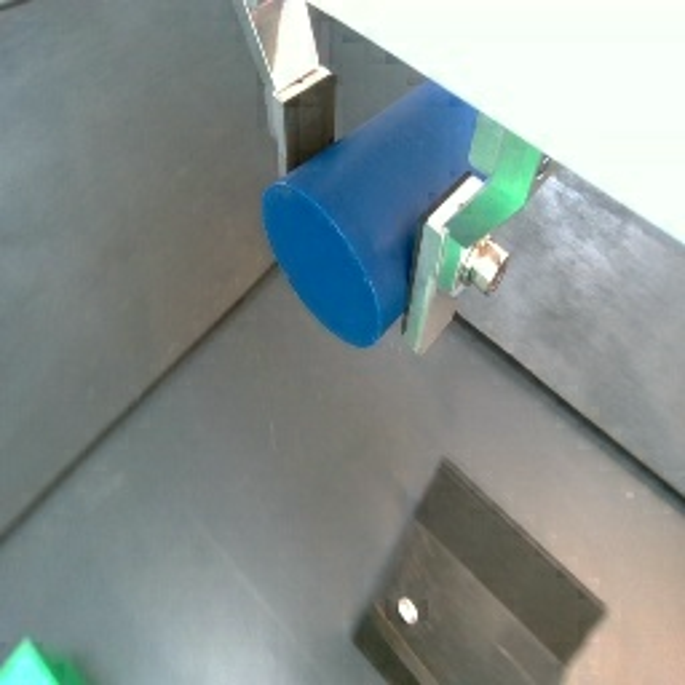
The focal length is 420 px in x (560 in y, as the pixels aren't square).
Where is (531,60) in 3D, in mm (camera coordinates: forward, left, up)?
(66, -31, 34)

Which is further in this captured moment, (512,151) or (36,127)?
(36,127)

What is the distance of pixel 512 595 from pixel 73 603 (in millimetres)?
289

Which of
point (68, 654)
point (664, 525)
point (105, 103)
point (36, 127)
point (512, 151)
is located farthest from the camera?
point (664, 525)

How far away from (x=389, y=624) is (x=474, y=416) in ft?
0.58

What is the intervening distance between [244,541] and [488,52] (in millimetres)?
280

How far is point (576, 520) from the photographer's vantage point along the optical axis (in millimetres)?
322

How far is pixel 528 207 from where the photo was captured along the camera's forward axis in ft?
1.20

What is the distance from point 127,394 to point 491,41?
32.2cm

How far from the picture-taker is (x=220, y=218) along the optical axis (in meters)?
0.36

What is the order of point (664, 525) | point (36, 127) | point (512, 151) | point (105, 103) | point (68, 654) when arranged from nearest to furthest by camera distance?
point (512, 151) < point (68, 654) < point (36, 127) < point (105, 103) < point (664, 525)

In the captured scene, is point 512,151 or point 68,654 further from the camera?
point 68,654

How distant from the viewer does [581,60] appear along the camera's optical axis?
62 mm

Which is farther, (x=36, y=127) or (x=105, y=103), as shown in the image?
(x=105, y=103)

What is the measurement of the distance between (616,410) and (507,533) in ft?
0.47

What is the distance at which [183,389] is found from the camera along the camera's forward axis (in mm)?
343

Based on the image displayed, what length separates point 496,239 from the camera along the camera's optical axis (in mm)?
376

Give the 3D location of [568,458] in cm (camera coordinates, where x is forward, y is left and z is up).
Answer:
(34.5, -19.4, -7.1)

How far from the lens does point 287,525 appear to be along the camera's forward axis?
30.2 centimetres

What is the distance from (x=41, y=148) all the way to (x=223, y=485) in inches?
8.49

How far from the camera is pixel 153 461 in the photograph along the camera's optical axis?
1.032 feet

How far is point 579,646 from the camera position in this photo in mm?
265

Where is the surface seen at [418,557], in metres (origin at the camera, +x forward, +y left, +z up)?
(0.293, -0.059, -0.112)
